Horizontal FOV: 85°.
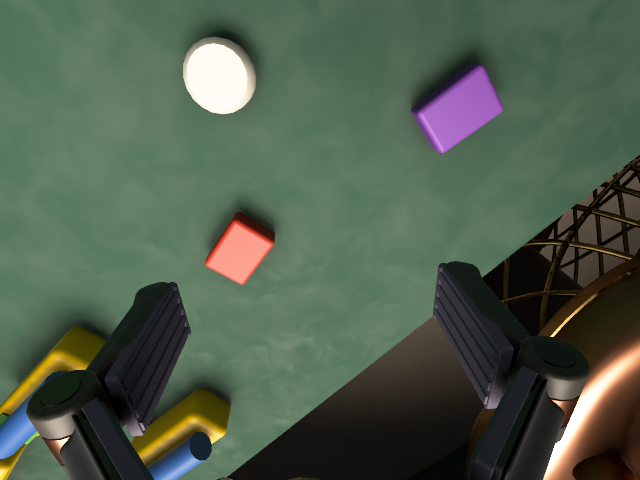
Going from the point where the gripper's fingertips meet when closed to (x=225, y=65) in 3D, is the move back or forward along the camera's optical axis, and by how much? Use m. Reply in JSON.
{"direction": "forward", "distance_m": 0.096}

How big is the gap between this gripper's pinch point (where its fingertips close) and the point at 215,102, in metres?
0.173

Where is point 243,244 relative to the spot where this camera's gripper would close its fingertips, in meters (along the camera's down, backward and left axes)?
(-0.018, -0.156, 0.060)

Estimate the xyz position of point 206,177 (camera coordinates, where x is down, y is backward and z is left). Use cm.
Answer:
(-5.1, -28.5, 9.3)

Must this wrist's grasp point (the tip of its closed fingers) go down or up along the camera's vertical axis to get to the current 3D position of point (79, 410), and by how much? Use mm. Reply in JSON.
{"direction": "down", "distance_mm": 18}

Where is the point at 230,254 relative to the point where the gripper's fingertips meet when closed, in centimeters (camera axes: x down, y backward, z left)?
(-1.0, -16.0, 7.2)

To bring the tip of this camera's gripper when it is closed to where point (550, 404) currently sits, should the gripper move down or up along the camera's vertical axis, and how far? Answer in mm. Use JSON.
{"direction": "down", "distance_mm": 17}

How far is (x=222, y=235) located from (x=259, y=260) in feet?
0.123

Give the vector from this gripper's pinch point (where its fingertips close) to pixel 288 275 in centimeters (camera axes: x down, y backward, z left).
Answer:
(1.2, -19.9, 2.7)

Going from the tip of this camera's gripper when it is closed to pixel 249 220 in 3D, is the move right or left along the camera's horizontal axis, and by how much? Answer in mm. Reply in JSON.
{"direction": "left", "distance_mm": 56}

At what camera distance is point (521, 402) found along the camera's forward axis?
0.252ft

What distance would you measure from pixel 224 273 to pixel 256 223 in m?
0.052

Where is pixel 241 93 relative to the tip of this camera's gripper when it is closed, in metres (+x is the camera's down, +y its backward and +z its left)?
(-0.123, -0.105, 0.050)

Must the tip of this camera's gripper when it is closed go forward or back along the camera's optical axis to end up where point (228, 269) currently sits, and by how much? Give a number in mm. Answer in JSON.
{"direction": "forward", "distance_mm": 167}

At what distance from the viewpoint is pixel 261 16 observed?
9.29 inches

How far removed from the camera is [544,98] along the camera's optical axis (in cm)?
27.1

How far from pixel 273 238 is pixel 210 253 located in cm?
5.5

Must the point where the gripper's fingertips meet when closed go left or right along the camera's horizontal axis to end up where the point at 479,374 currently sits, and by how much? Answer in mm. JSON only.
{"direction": "right", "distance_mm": 51}

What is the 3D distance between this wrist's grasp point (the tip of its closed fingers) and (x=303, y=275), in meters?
0.201

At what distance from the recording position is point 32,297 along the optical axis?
32.9 cm
